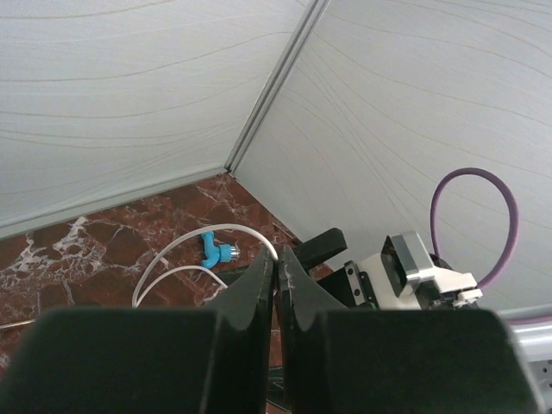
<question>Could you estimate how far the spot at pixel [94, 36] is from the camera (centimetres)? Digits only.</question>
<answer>44.1</answer>
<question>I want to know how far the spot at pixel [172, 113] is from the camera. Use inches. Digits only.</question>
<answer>26.4</answer>
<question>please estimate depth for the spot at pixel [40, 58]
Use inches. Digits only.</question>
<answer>16.2</answer>
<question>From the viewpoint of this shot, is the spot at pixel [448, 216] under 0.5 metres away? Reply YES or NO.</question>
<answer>NO</answer>
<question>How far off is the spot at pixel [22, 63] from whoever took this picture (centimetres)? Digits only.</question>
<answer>39.9</answer>
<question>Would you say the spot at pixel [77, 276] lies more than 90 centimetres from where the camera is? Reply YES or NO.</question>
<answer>NO</answer>
